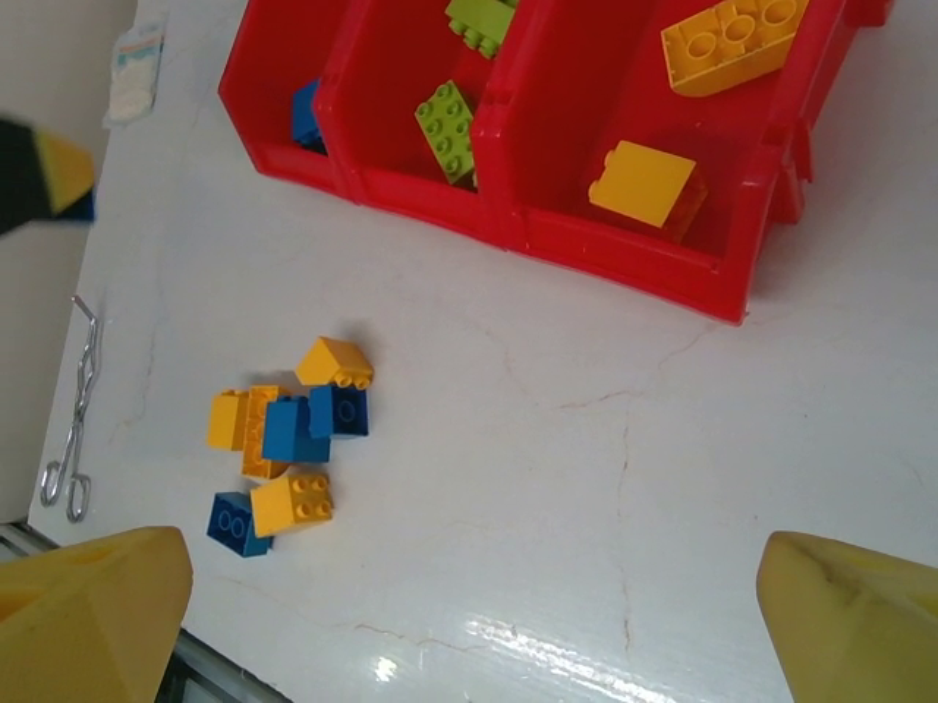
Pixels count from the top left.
From the image, estimate how long the yellow brick at pixel (290, 501) really is. Answer in centimeters. Round it. Answer in JSON. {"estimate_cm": 5}
Guess how far the yellow brick at pixel (290, 501) is from the lens. Answer in centimeters. Round it. Answer in JSON. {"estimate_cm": 36}
Please work out how wide the yellow brick at pixel (290, 501) is. Answer in centimeters. Round it. Answer in JSON. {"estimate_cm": 3}
What distance is the lime green lego at pixel (444, 117) from the camera at, in centimeters? Round it. Answer in JSON. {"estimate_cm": 35}
Measure how far the yellow brick at pixel (290, 501) and the lime green lego at pixel (444, 117) are from each other. Answer in centimeters. Round it. Answer in JSON. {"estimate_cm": 25}
